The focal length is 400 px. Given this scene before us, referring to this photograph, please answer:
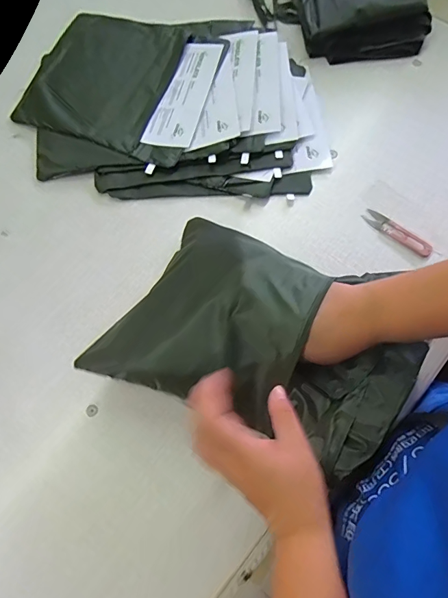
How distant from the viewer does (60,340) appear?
51.8cm

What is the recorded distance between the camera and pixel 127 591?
425 mm

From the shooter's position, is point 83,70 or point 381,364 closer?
point 381,364

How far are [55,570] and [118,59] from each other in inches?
29.41

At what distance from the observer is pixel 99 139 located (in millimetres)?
623

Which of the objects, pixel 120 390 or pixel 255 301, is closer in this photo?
pixel 255 301

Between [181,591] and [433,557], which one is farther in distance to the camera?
[181,591]

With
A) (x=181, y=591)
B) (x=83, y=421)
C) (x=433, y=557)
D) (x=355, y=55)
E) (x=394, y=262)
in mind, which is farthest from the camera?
(x=355, y=55)

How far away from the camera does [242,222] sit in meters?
0.572

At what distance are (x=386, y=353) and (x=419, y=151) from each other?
1.243 feet

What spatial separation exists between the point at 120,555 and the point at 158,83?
2.201ft

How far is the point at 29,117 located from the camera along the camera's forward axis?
2.119 ft

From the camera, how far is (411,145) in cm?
61.2

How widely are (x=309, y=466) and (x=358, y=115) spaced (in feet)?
1.783

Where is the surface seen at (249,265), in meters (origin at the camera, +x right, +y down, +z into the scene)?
(0.026, -0.034, 0.410)

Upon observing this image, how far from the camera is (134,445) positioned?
469 millimetres

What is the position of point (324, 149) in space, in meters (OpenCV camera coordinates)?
(0.152, -0.225, 0.602)

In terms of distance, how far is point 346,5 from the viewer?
0.629 metres

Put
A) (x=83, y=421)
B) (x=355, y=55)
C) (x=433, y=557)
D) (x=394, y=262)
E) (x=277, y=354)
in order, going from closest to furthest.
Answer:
(x=433, y=557)
(x=277, y=354)
(x=83, y=421)
(x=394, y=262)
(x=355, y=55)

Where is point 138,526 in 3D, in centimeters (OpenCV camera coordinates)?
(-9.6, 25.4, 44.3)

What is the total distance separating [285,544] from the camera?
0.953 feet

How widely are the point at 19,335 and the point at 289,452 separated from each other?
1.274ft

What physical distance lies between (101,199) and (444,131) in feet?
1.770
